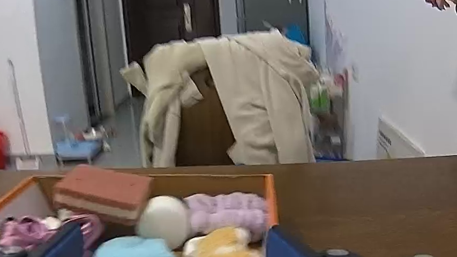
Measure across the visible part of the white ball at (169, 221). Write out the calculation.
True size ≈ 5.8 cm
Edges: (143, 211), (190, 230)
Apparent size = sqrt((190 - 143)^2 + (230 - 211)^2) = 51 px
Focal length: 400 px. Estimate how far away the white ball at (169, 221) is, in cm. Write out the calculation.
Depth = focal length * true size / apparent size = 400 * 5.8 / 51 = 45.5 cm
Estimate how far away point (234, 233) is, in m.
0.385
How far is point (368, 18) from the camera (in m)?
1.464
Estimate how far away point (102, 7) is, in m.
4.077
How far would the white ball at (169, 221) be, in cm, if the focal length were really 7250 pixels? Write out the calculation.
Depth = focal length * true size / apparent size = 7250 * 5.8 / 51 = 824.5 cm
